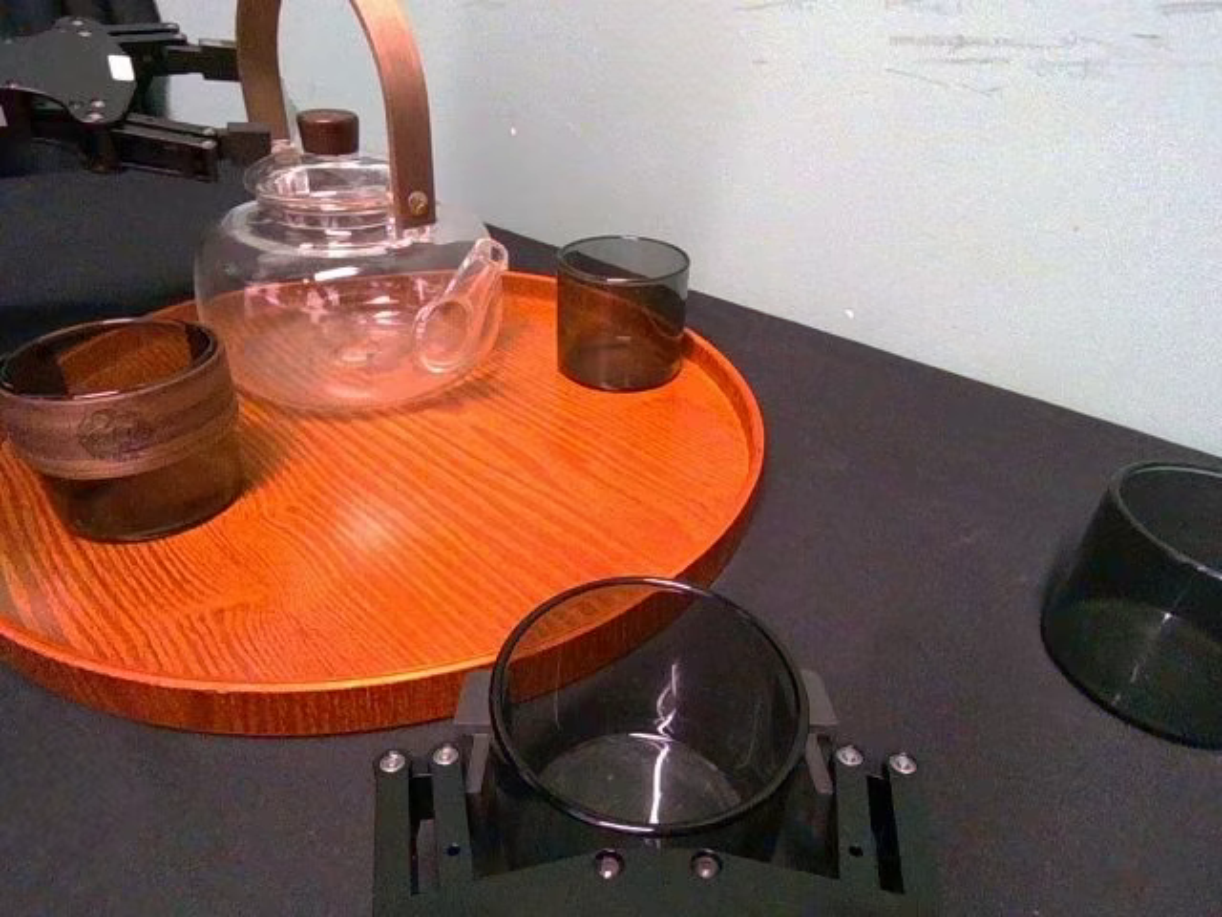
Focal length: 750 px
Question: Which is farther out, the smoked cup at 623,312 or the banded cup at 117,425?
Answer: The smoked cup lies farther out.

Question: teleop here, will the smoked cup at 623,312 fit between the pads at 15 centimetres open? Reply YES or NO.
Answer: YES

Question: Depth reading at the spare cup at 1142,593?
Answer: It's about 21.2 centimetres away.

